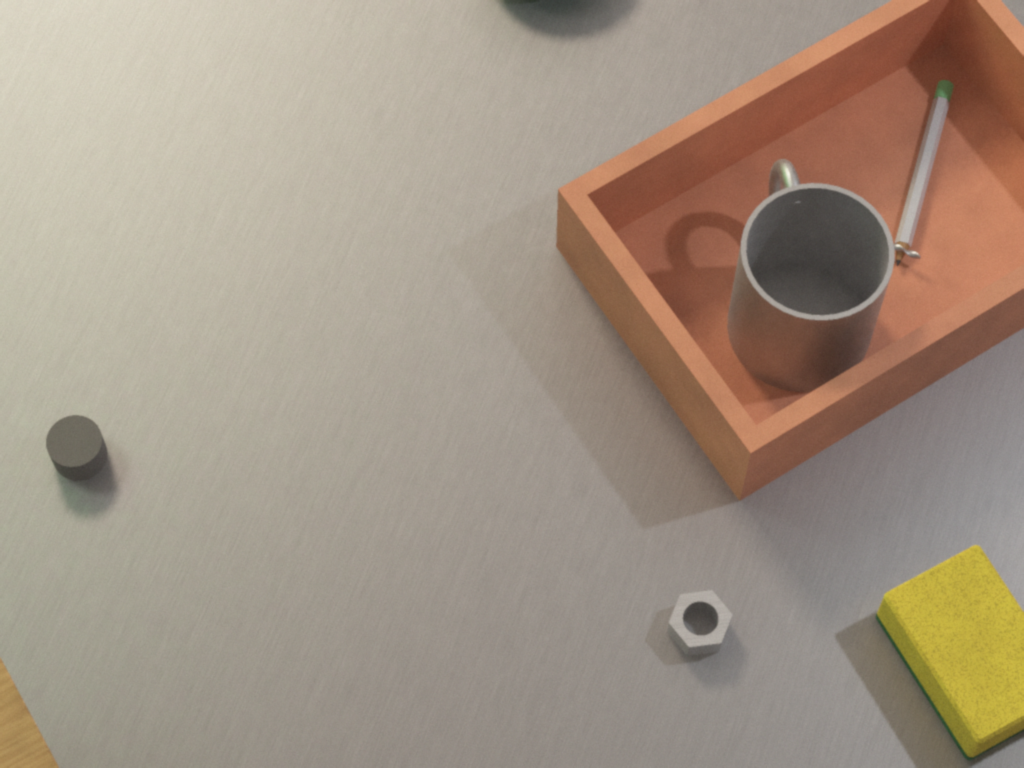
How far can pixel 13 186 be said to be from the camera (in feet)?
5.031

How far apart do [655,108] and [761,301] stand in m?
0.214

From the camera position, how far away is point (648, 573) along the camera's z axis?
1428 mm

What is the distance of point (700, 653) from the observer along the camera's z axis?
140.7cm

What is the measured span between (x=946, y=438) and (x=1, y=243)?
0.591 m

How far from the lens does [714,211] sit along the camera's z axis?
1.522 m

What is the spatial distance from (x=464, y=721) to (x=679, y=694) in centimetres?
12.4

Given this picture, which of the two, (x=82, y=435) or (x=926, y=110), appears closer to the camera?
(x=82, y=435)

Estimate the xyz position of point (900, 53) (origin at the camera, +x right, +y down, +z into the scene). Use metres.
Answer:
(0.245, -0.208, 1.542)

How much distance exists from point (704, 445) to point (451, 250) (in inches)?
7.98

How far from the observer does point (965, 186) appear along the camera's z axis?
152.8 centimetres

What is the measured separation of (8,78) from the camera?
1565mm

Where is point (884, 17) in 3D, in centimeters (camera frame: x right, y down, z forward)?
(22.7, -22.4, 149.4)

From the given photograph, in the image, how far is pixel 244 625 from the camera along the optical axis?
141.6 cm

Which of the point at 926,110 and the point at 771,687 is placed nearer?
the point at 771,687

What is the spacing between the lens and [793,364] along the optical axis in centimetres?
143.7
